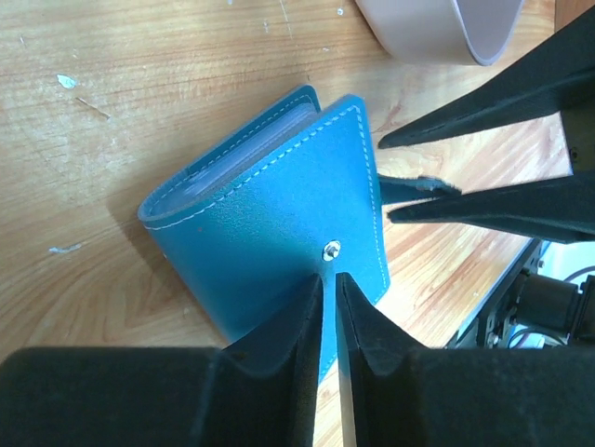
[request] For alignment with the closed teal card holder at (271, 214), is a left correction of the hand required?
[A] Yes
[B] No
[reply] [A]
